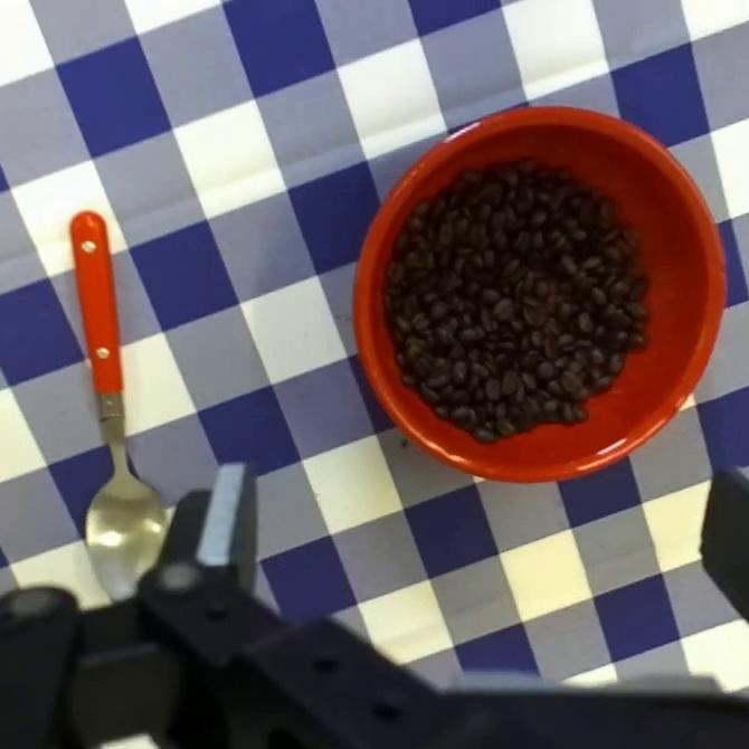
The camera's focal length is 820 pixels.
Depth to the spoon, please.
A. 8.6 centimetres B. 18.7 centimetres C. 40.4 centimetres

C

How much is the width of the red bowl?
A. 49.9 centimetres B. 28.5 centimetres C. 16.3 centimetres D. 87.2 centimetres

C

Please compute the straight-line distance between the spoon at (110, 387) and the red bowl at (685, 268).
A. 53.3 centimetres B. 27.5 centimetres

B

